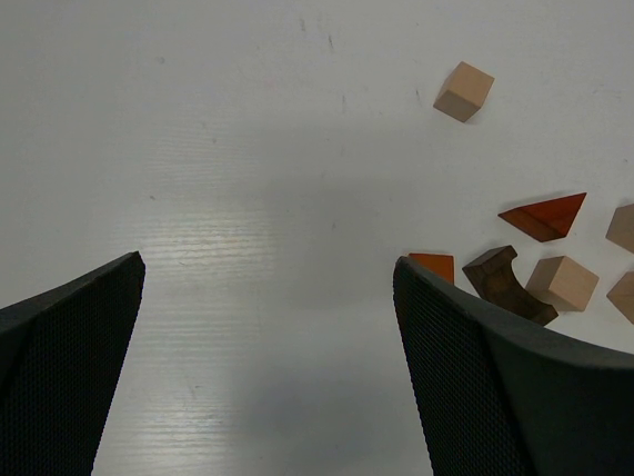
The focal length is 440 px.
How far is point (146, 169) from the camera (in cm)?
33.8
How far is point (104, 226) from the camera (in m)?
0.327
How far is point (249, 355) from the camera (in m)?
0.315
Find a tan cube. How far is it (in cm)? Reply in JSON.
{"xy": [562, 284], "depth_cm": 31.2}
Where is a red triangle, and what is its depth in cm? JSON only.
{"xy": [546, 220], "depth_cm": 32.1}
